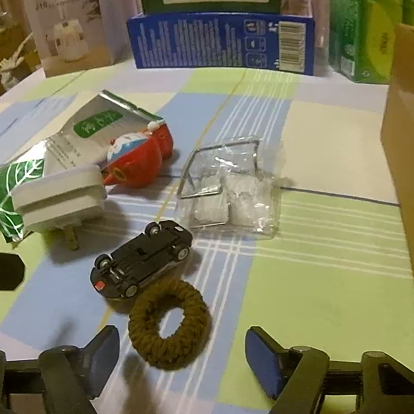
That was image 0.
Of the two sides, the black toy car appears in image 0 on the left.
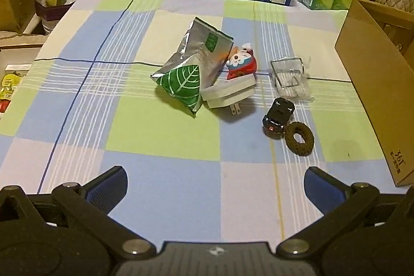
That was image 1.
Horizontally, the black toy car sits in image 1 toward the right.
